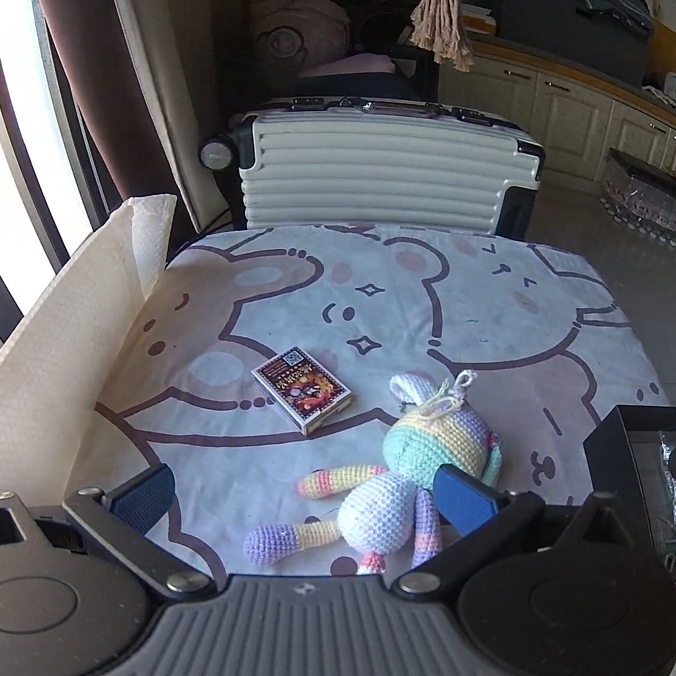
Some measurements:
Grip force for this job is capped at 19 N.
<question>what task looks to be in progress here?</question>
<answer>It looks like a tabletop pick-up job, though nothing is gripped yet so the exact target isn't clear.</answer>
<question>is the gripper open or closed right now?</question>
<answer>The gripper is open, with its two blue pads spread wide apart.</answer>
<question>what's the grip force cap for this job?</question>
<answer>The grip force cap is 19 N.</answer>
<question>depth of the pastel crocheted bunny @ (410, 476)
Use a full sentence.</question>
<answer>Measured from the camera, the pastel crocheted bunny @ (410, 476) is 28.5 cm away.</answer>
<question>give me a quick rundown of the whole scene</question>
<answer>A cloth with cartoon animal outlines covers a table, with a small printed box and a pastel crocheted toy lying on it. A white ribbed suitcase stands behind the table, with cabinets further back on the right and a curtained window on the left. A black open box sits at the right edge, and the gripper is in the foreground.</answer>
